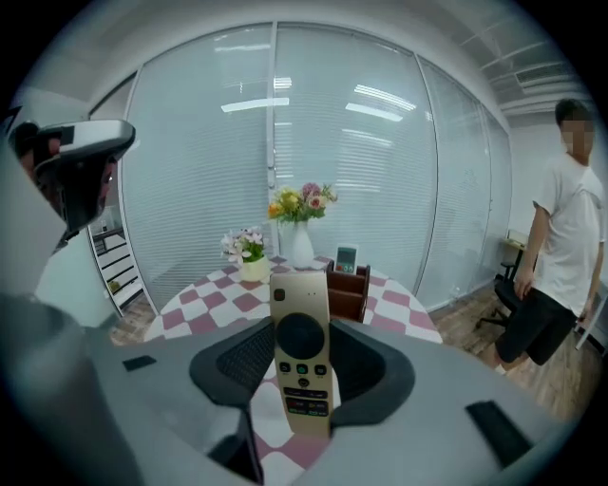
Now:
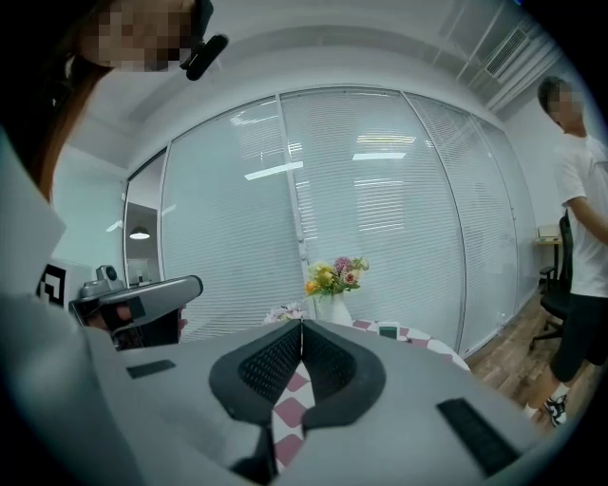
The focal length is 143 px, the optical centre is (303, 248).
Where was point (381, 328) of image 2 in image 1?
[339, 249]
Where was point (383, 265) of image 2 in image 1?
[352, 206]
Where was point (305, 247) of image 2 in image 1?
[275, 177]
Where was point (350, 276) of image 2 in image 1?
[315, 200]
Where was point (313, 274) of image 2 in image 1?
[277, 198]
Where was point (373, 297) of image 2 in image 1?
[338, 237]
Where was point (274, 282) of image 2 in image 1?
[238, 210]
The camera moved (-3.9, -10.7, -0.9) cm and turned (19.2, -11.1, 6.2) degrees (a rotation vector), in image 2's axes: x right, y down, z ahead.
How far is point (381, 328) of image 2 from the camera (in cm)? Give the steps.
Same point in image 1: (339, 249)
Lens distortion: too large to triangulate
Depth ≈ 31.2 cm
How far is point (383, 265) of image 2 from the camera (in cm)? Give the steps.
Same point in image 1: (352, 206)
Lens distortion: too large to triangulate
Depth ≈ 71.2 cm
